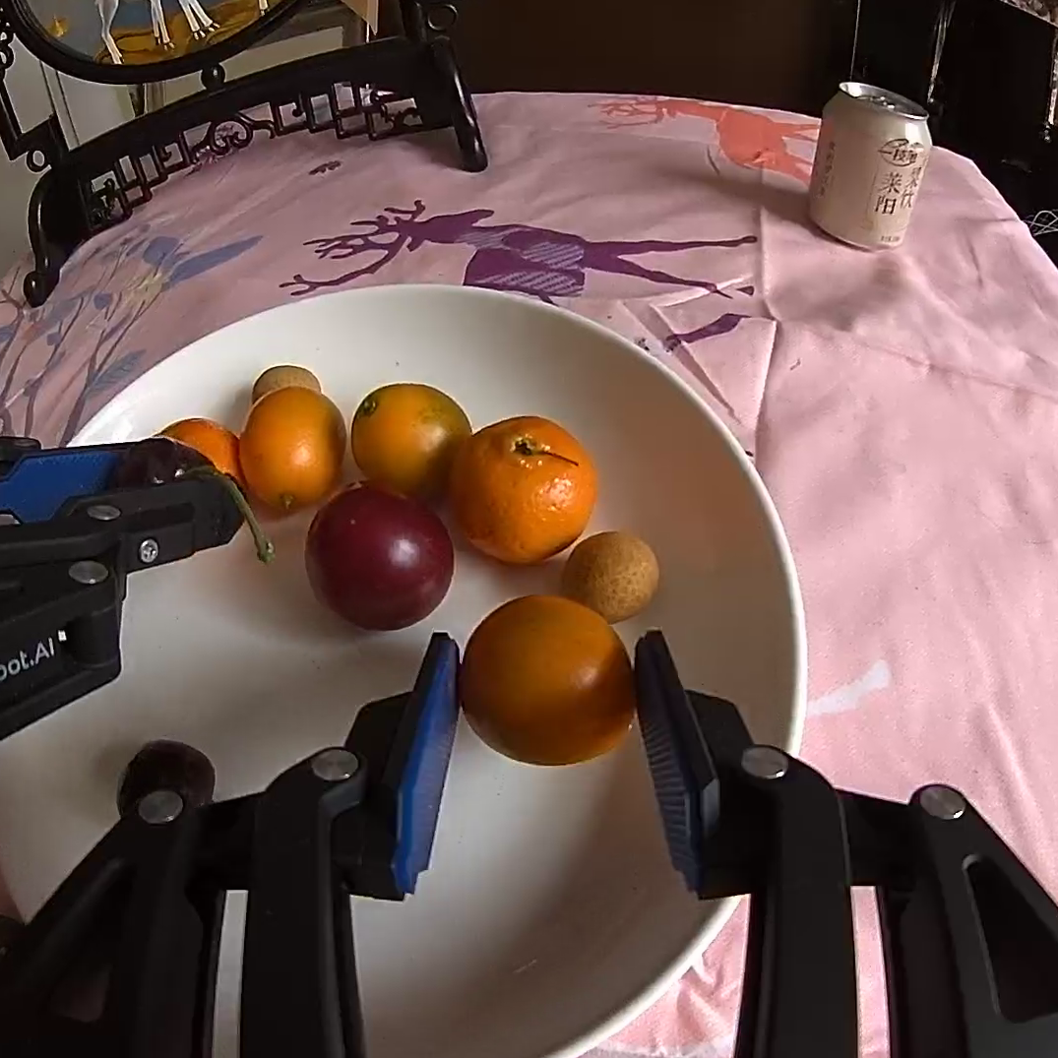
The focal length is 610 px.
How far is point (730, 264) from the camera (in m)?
0.274
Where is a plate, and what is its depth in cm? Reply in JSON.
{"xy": [551, 918], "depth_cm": 11.5}
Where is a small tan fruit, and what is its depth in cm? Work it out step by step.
Position in the image: (611, 571)
Endpoints: (573, 550), (652, 597)
Apparent size = sqrt((652 - 573)^2 + (597 - 550)^2) = 92 px
Actual size: about 2.4 cm
Depth = focal length * actual size / apparent size = 610 * 2.4 / 92 = 15.9 cm
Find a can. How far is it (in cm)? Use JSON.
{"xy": [874, 141], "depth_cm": 24.4}
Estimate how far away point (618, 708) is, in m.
0.114
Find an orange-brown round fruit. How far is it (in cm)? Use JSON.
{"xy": [546, 673], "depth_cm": 11.1}
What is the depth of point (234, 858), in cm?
6.0
